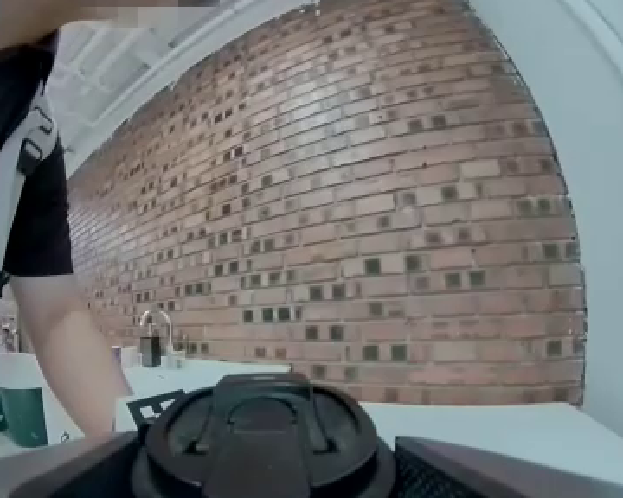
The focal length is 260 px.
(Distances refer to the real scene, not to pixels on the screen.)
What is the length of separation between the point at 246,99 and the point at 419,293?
101.8 cm

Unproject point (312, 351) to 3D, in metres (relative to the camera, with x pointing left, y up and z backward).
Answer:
(-0.009, -0.302, -0.737)

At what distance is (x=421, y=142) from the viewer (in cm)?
76.1

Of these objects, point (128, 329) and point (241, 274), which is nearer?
point (241, 274)

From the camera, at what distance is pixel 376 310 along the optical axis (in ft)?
2.304

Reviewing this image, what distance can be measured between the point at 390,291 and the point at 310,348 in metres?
0.282

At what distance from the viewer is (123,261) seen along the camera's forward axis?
48.27 inches

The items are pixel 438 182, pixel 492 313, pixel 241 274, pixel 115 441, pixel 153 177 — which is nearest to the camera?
pixel 115 441

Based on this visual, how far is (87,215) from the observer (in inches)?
61.83

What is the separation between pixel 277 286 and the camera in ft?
2.724

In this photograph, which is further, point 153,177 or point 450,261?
point 153,177

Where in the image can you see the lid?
(262,455)

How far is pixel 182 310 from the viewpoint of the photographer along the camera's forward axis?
0.972 meters

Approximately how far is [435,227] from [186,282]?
0.911 metres

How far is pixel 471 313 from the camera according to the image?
0.613m

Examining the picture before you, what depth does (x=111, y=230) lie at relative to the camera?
1348 mm

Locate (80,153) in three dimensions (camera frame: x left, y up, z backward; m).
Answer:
(2.047, 1.018, -1.885)

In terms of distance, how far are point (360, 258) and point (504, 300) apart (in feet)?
1.275
